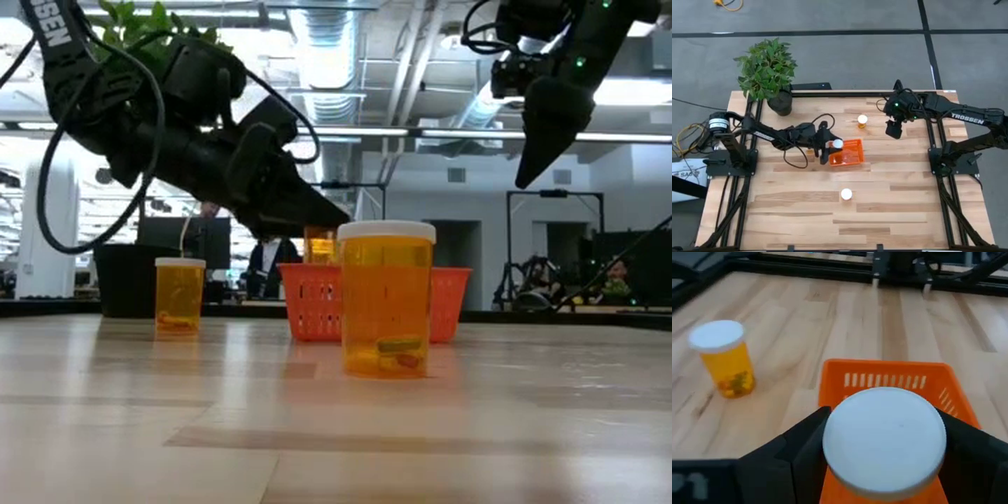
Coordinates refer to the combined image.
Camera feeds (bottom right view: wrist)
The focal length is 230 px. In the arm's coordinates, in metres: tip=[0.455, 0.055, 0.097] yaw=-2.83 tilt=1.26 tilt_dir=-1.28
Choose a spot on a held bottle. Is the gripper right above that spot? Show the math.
Held bottle: at (885, 443)
Where the gripper would land: (880, 417)
Error right in the image ≈ -0.002 m
Error up in the image ≈ -0.026 m
Image right, in the arm's axes = (cos(yaw), sin(yaw)) = (cos(-2.83), sin(-2.83)) = (-0.952, -0.307)
Image up, in the arm's axes = (-sin(yaw), cos(yaw)) = (0.307, -0.952)
Move = error right × image right + error up × image up = -0.002 × (-0.952, -0.307) + (-0.026) × (0.307, -0.952) = (-0.006, 0.025) m
Goal = tip + move = (0.455, 0.055) + (-0.006, 0.025) = (0.449, 0.080) m
Length of the move = √((-0.006)² + 0.025²) = 0.026 m
Lined up (within 0.02 m)? 0.026 ≥ 0.02, so no
